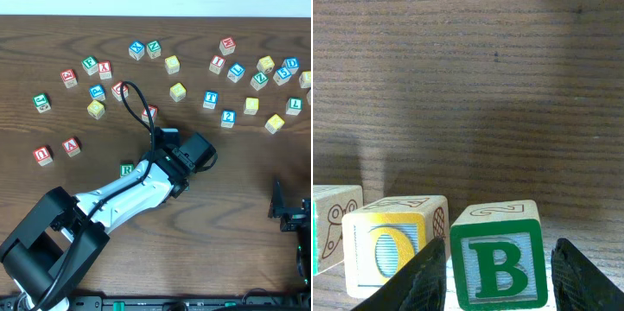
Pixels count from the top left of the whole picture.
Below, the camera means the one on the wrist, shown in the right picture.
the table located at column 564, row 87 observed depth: 112 mm
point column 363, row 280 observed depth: 99 mm
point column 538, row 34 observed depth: 113 mm
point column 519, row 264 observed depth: 84 mm
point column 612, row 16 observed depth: 107 mm
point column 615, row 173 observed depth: 109 mm
